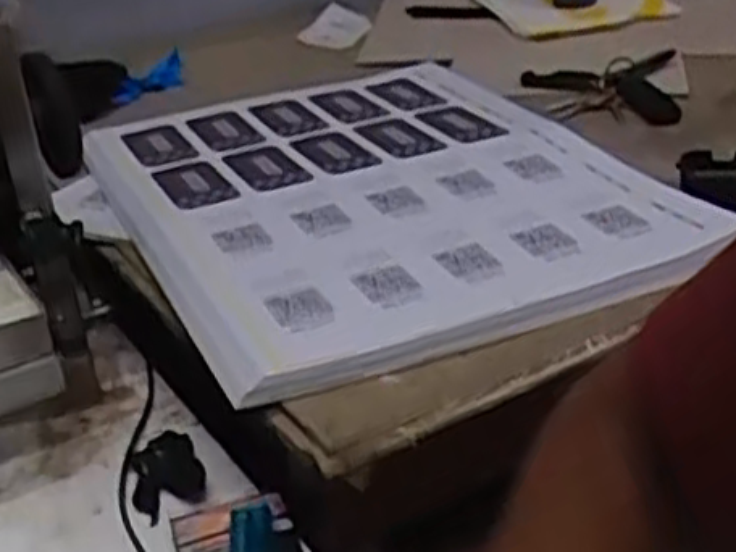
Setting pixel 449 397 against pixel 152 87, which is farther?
pixel 152 87

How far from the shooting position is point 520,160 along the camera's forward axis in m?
0.765

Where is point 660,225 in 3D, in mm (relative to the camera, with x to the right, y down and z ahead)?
(187, -32, 659)

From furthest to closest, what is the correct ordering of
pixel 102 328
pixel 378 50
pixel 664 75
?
pixel 378 50 > pixel 664 75 > pixel 102 328

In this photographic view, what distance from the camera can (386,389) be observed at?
54.8cm

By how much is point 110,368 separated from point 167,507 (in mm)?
178

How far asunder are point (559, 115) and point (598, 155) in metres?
0.138

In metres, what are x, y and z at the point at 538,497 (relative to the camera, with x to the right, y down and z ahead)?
(0.067, 0.088, 0.411)

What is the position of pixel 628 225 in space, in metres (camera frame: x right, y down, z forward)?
(0.167, -0.033, 0.663)

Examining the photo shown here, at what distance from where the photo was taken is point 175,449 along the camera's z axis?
2.082 feet

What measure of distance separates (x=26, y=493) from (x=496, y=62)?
1.969 ft

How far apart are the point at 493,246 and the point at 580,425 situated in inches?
9.19

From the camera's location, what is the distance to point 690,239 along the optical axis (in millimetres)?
635

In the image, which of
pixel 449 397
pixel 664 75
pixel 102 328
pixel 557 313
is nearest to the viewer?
pixel 449 397

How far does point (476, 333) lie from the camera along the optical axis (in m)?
0.578

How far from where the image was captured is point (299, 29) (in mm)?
1192

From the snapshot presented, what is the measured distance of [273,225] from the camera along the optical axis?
695mm

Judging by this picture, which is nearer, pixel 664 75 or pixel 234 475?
pixel 234 475

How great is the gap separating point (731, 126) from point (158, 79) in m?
0.540

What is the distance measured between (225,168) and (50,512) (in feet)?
0.988

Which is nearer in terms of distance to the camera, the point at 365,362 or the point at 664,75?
the point at 365,362

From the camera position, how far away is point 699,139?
0.863 m

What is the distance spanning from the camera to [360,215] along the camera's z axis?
2.290 feet
